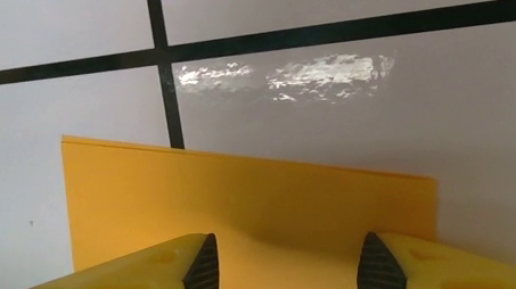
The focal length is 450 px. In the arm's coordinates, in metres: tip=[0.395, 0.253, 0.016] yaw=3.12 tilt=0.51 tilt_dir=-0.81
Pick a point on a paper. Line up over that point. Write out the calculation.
Paper: at (251, 192)
Where the gripper would land: (301, 245)
Error right in the picture ≈ -0.011 m
Error up in the picture ≈ 0.011 m
Picture right, in the arm's axes = (cos(yaw), sin(yaw)) = (cos(3.12), sin(3.12)) = (-1.000, 0.022)
Picture up, in the arm's axes = (-sin(yaw), cos(yaw)) = (-0.022, -1.000)
Move = error right * picture right + error up * picture up = -0.011 * (-1.000, 0.022) + 0.011 * (-0.022, -1.000) = (0.011, -0.011) m
Goal = tip + move = (0.395, 0.253) + (0.011, -0.011) = (0.406, 0.242) m
Length of the move = sqrt(0.011^2 + (-0.011)^2) = 0.016 m
Lined up before the move (within 0.02 m)? 0.016 < 0.02, so yes
